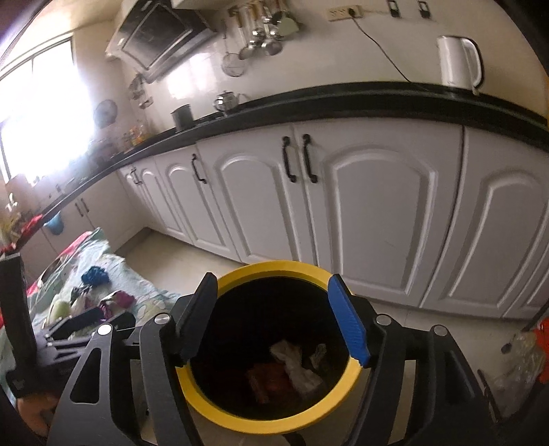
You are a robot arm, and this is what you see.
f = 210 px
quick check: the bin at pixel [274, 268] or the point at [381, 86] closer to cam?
The bin at pixel [274, 268].

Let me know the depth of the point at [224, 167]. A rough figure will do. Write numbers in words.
Six hundred seventy-eight millimetres.

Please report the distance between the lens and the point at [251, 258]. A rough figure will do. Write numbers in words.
Nine hundred thirty-one millimetres.

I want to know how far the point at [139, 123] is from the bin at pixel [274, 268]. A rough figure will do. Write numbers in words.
Two thousand sixty-three millimetres.

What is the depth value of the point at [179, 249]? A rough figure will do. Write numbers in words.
One thousand three hundred ninety-six millimetres.

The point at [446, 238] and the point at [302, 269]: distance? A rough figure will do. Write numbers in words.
Three hundred ninety-six millimetres.

